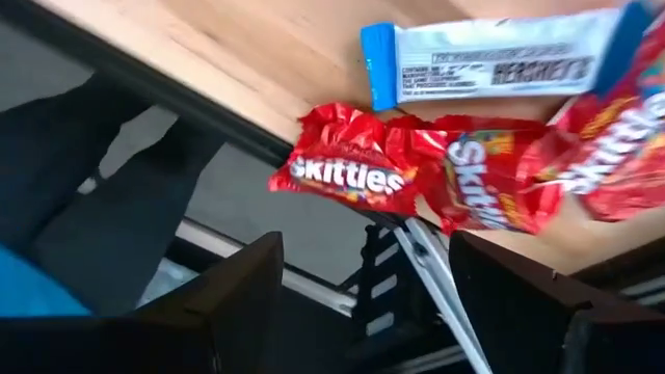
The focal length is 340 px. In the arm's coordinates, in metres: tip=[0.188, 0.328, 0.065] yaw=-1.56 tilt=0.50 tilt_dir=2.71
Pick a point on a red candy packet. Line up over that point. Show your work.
Red candy packet: at (343, 166)
Where the gripper would land: (392, 142)
Gap right in the picture ≈ -0.020 m
Gap up in the picture ≈ -0.015 m
Picture right, in the arm's axes = (cos(yaw), sin(yaw)) = (cos(-1.56), sin(-1.56)) = (0.011, -1.000)
Picture up, in the arm's axes = (-sin(yaw), cos(yaw)) = (1.000, 0.011)
Move = gap right × picture right + gap up × picture up = -0.020 × (0.011, -1.000) + (-0.015) × (1.000, 0.011) = (-0.015, 0.020) m
Target = tip + move = (0.188, 0.328) + (-0.015, 0.020) = (0.173, 0.348) m
Distance to move = √((-0.015)² + 0.020²) = 0.025 m
Lined up before the move (within 0.02 m)? 0.025 ≥ 0.02, so no
